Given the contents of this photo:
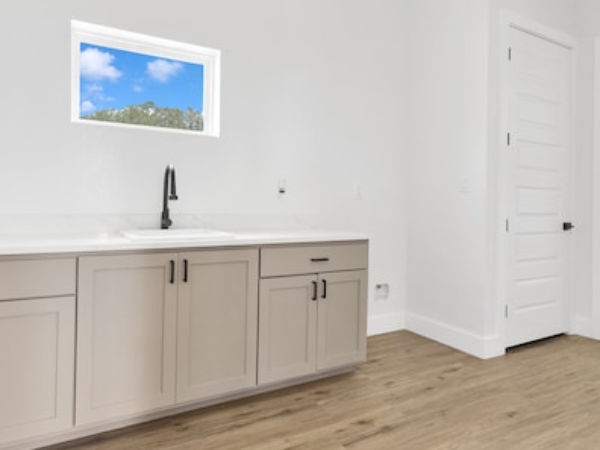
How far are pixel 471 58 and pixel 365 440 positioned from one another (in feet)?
8.63

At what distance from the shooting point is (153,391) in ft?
6.48

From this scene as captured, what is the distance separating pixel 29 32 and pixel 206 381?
6.57 ft

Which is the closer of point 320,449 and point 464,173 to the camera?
point 320,449

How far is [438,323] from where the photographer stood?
10.9 ft

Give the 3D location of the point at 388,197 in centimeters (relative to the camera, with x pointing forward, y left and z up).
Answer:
(353, -73, 23)

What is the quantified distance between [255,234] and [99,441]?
1.29 m

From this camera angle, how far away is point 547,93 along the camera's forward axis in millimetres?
3350

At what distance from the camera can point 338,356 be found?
2555 mm

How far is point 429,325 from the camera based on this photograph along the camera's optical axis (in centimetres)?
341

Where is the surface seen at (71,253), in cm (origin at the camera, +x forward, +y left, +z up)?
(177, 97, -12)

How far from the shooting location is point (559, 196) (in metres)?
3.48

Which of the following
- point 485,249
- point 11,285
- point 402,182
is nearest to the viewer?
point 11,285

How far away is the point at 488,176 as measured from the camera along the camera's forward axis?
3000 millimetres

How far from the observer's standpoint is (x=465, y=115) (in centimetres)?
313

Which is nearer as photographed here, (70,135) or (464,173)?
(70,135)

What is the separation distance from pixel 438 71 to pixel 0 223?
10.3ft

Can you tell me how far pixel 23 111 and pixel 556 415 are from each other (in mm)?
3141

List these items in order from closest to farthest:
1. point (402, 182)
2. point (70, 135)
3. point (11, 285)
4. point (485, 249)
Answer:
point (11, 285) → point (70, 135) → point (485, 249) → point (402, 182)

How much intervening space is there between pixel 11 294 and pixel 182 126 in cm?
143

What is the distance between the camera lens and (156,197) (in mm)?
2480

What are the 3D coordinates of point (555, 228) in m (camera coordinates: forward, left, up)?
(3.46, -2.05, -0.02)

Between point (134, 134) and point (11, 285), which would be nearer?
point (11, 285)
